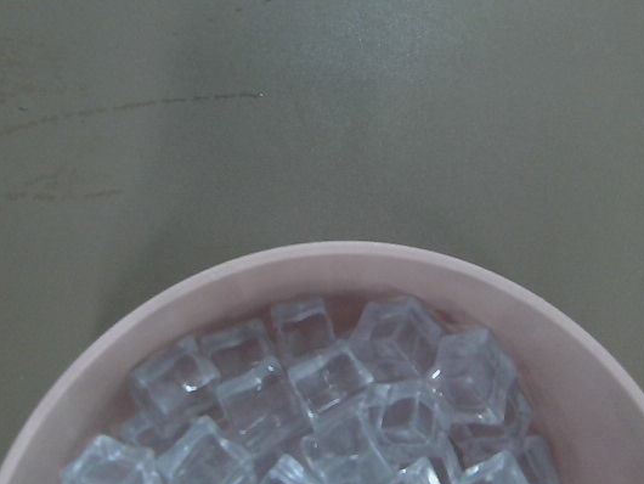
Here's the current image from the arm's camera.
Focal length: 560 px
* **point column 638, row 452 distance from lens (cm):** 17
* **the pink bowl at column 287, row 262 distance from lens (cm):** 16
* **depth to the ice at column 322, row 439 (cm):** 18
